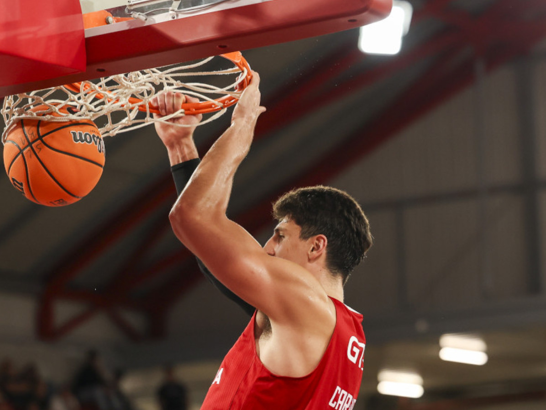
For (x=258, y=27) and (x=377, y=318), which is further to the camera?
(x=377, y=318)

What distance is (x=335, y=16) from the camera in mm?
3081

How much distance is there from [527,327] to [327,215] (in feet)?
44.1

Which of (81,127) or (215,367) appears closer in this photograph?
(81,127)

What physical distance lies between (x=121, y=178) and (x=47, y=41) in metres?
14.5

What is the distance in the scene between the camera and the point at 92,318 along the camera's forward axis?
20.6 m

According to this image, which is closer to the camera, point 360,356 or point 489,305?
point 360,356

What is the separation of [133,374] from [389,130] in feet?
22.9

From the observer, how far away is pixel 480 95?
16.9 metres

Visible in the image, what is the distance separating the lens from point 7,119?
14.0 feet

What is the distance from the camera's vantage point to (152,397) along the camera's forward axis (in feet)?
69.1

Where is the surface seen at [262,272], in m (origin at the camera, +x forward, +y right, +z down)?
(3.21, -0.03, 0.20)

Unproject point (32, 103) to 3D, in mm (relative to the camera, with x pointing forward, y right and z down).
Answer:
(4160, -944, -398)

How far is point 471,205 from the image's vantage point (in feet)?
57.5

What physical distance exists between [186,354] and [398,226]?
4635mm

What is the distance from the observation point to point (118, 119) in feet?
16.4

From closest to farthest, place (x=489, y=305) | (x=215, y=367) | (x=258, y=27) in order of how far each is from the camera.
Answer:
(x=258, y=27), (x=489, y=305), (x=215, y=367)

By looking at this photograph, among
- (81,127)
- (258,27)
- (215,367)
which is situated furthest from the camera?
(215,367)

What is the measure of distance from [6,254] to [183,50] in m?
15.7

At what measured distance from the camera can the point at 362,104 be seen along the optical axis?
18291 millimetres

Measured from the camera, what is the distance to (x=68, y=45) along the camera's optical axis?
342 cm

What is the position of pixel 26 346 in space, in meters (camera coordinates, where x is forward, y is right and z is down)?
(19.00, -4.42, 2.53)

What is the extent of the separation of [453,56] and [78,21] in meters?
14.7
